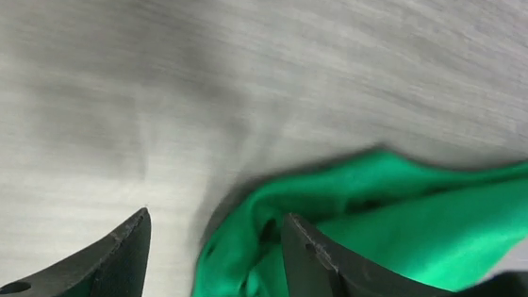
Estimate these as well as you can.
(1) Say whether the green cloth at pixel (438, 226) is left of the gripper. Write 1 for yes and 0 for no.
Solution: 0
